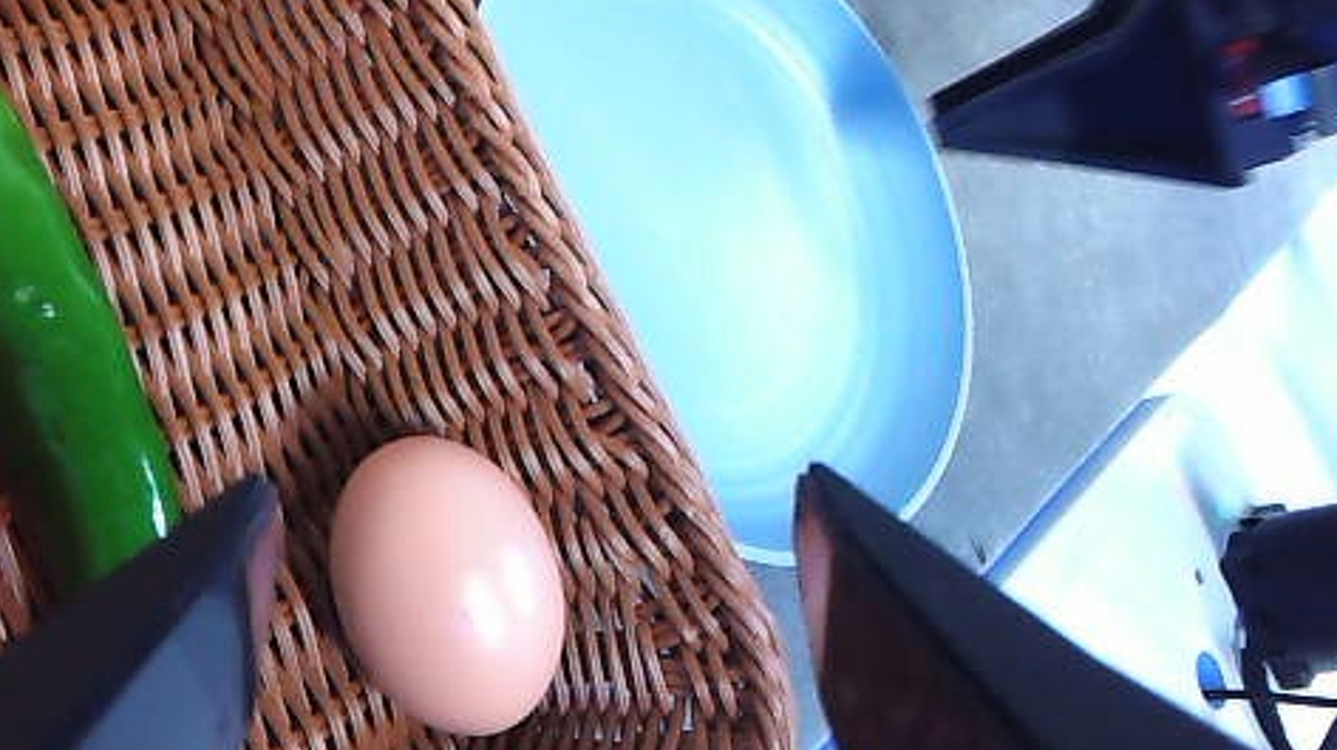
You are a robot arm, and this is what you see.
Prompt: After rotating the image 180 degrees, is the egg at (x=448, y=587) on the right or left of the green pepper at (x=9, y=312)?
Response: left

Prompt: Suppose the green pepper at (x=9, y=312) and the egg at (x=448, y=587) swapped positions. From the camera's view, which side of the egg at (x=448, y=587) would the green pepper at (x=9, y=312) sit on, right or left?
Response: right

